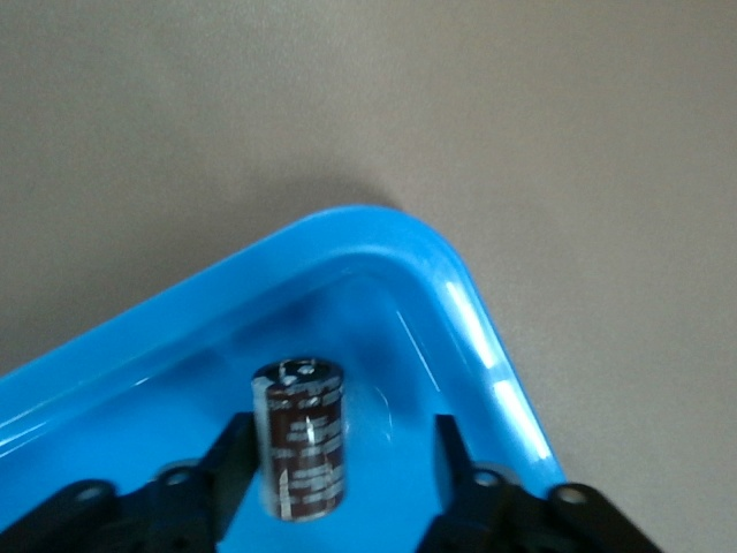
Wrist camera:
| estimated depth of the dark brown capacitor near column 302, row 438 | 5.4 inches |
| the spot at pixel column 620, row 532 distance from lens | 3.6 inches |
| the spot at pixel column 30, row 136 observed depth | 5.7 inches |
| the spot at pixel column 545, row 483 camera distance | 5.6 inches |
| straight-line distance the dark brown capacitor near column 302, row 438 to the spot at pixel column 285, row 315 | 1.7 inches |
| the spot at pixel column 285, row 315 vs the spot at pixel column 161, row 495 nearer | the spot at pixel column 161, row 495 |
| estimated depth of the spot at pixel column 136, row 508 | 4.3 inches |
